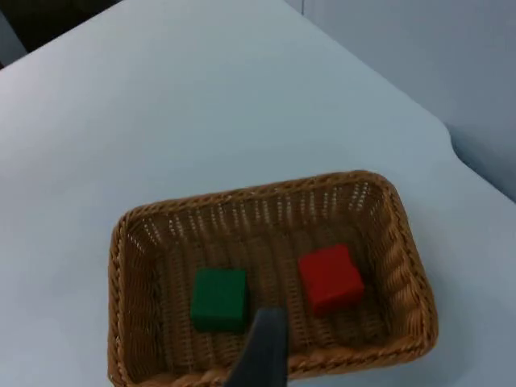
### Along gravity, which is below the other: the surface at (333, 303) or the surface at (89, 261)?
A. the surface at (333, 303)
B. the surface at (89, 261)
B. the surface at (89, 261)

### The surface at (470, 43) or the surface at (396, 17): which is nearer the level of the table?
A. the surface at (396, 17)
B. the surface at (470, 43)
A. the surface at (396, 17)

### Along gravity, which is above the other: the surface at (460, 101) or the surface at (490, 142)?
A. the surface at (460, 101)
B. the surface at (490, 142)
A. the surface at (460, 101)

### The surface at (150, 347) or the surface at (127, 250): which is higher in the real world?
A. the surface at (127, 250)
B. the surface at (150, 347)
A. the surface at (127, 250)

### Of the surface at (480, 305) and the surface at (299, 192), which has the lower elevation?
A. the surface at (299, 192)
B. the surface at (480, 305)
B. the surface at (480, 305)

